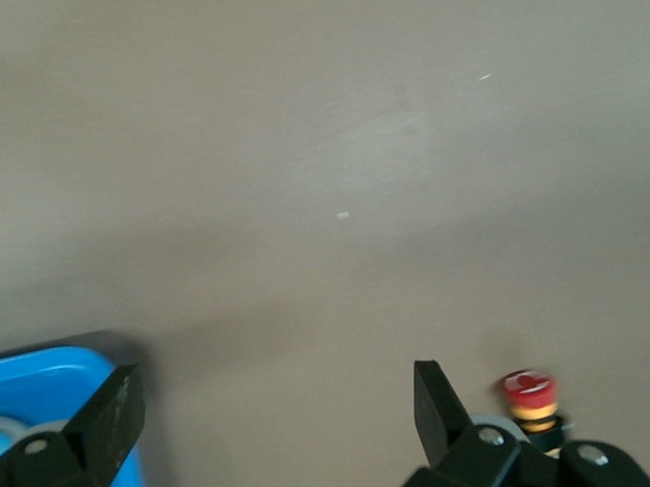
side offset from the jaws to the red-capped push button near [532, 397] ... Right by 7.4in.
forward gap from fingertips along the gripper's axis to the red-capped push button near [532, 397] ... 7.1in.
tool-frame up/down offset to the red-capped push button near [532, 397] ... Down by 4.5in.
